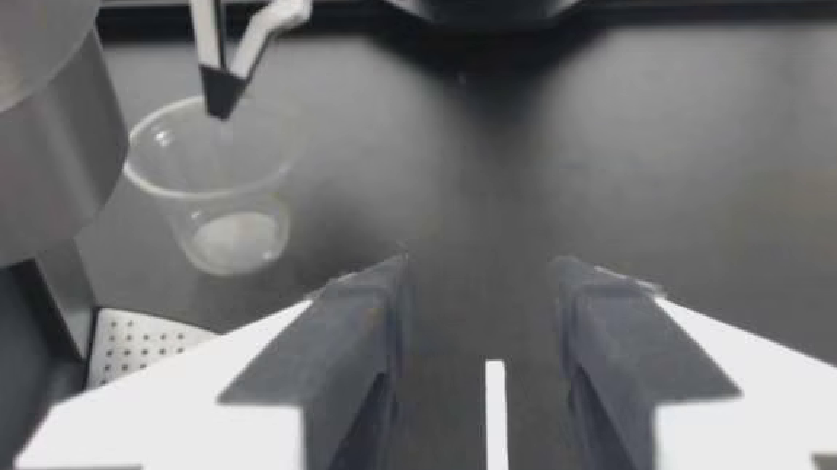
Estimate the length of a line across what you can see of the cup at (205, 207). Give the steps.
Physical span ~ 8.6 cm
Endpoints: (198, 268), (216, 119)
Apparent span = sqrt((216 - 198)**2 + (268 - 119)**2) = 150 px
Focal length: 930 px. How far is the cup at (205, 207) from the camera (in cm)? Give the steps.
Depth = focal length * physical span / apparent span = 930 * 8.6 / 150 = 53.3 cm
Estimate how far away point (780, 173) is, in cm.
57.0
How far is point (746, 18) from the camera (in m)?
0.69
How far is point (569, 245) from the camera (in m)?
0.53
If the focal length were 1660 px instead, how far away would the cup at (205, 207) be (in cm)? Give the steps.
Depth = focal length * physical span / apparent span = 1660 * 8.6 / 150 = 95.2 cm
